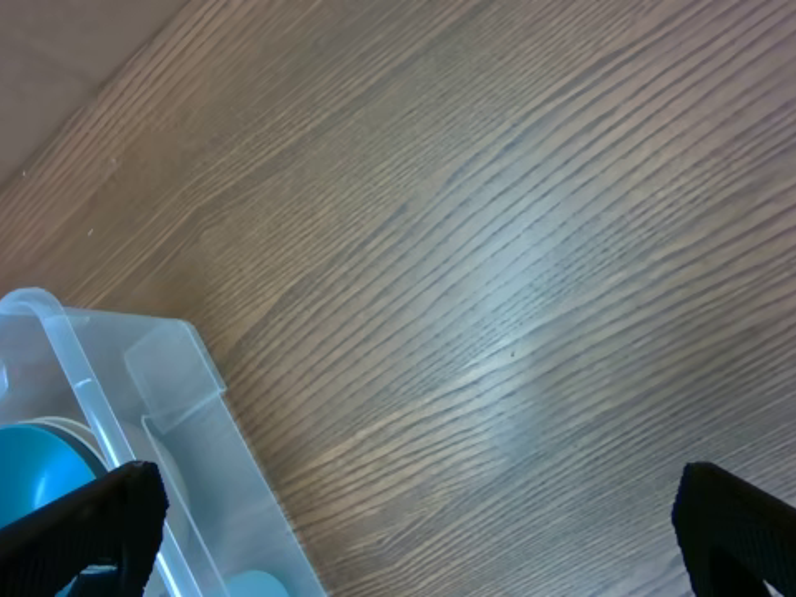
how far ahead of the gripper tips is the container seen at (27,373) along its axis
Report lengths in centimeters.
24.5 centimeters.
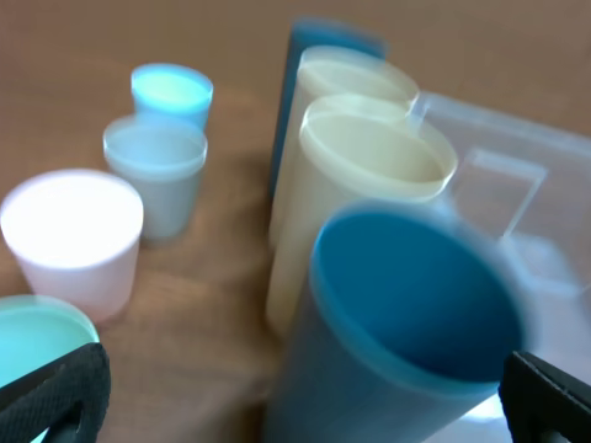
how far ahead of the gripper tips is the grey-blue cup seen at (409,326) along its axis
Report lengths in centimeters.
9.9 centimeters.
